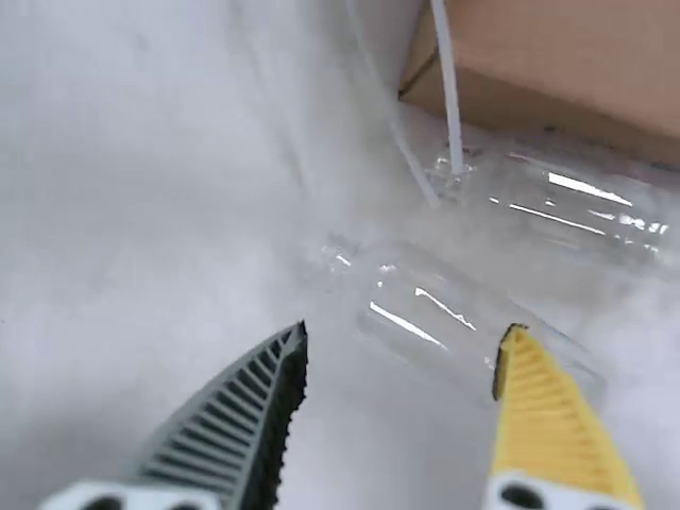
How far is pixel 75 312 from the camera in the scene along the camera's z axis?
17.9cm

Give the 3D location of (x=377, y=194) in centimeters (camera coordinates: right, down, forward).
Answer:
(1.4, -2.4, 18.9)

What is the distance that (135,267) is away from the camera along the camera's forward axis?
7.09 inches

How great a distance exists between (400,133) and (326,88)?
0.109 feet

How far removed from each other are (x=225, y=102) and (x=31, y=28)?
0.238 feet

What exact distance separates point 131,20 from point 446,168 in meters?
0.130

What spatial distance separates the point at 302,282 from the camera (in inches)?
7.39

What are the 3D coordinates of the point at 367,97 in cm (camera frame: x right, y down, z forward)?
(1.0, -6.2, 18.7)

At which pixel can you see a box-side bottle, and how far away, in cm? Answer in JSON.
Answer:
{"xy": [580, 207], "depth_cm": 19.9}

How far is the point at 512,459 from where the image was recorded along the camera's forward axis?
3.28 inches

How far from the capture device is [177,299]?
18.3cm

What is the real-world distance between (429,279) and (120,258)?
119 mm

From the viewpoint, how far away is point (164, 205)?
0.590ft

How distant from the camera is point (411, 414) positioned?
0.195 m

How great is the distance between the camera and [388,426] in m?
0.194

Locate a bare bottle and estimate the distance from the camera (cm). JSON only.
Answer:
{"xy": [445, 313], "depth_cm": 19.4}
